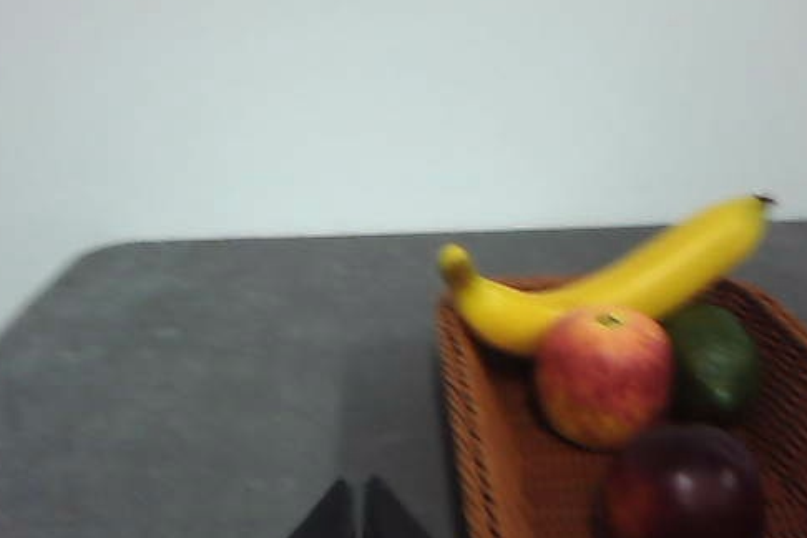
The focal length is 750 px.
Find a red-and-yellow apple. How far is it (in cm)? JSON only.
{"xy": [605, 372], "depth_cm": 36.9}
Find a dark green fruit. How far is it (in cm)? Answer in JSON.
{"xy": [713, 359], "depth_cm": 39.2}
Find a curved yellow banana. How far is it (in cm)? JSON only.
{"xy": [611, 278], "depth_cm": 44.1}
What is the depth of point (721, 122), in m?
0.713
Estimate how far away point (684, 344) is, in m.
0.403
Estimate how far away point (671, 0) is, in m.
0.666
